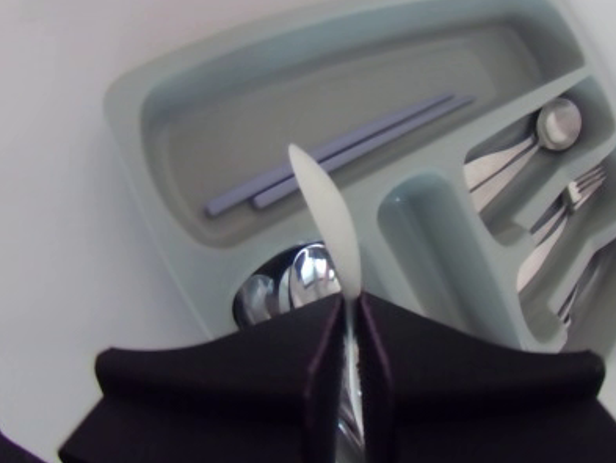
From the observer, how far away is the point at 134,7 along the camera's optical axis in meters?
0.154

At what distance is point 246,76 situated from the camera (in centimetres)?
15.6

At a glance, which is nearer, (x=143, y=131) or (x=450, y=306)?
(x=143, y=131)

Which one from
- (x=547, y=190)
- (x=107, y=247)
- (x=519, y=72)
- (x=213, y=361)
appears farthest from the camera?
(x=519, y=72)

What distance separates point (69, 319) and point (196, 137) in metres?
0.102

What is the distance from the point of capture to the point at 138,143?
0.120m

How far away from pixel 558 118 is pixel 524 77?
0.053 meters

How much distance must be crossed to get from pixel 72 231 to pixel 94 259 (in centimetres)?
1.7

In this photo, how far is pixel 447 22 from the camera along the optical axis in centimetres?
20.4

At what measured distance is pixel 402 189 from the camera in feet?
0.498

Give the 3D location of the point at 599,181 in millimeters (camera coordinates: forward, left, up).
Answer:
(246, -267, 42)

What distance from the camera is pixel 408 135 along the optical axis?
19.7cm

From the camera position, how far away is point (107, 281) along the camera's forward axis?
13.8 cm

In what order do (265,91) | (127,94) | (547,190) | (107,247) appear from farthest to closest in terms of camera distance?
(547,190)
(265,91)
(107,247)
(127,94)

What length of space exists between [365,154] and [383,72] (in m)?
0.060

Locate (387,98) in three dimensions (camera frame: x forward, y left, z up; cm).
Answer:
(19.9, -4.7, 8.0)

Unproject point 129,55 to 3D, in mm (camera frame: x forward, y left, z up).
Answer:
(151, 95, 87)

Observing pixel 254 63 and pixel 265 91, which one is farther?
pixel 265 91

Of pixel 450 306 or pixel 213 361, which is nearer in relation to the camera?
pixel 213 361

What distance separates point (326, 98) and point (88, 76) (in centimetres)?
13.0

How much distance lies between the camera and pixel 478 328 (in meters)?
0.170

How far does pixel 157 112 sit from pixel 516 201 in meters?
0.216

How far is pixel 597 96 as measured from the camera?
0.725ft
